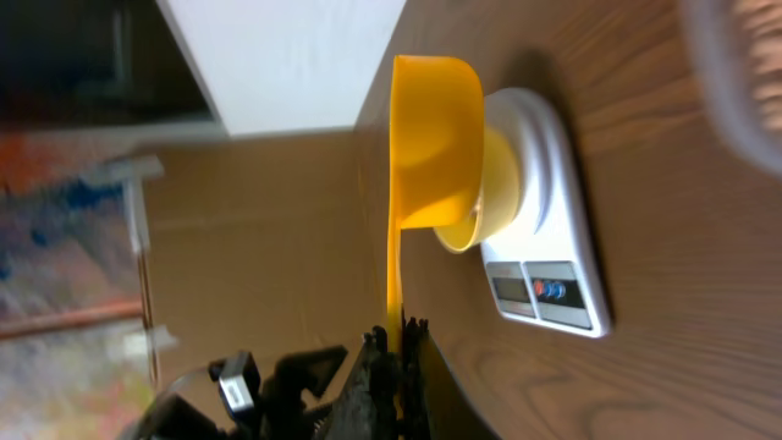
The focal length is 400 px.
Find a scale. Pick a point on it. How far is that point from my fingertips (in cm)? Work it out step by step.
Where the fingertips would meet: at (386, 363), depth ≈ 9.5 cm
Scale: at (539, 252), depth ≈ 34.1 cm
Forward = object depth - fingertip depth = 34.1 - 9.5 = 24.6 cm
Right of the fingertips ≈ 13.1 cm
Down from the fingertips ≈ -0.5 cm
Straight-line distance = sqrt(forward^2 + right^2 + down^2) = sqrt(24.6^2 + 13.1^2 + (-0.5)^2) = 27.9 cm
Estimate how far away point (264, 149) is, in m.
1.104
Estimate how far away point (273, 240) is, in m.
1.076
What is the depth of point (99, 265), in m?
0.976
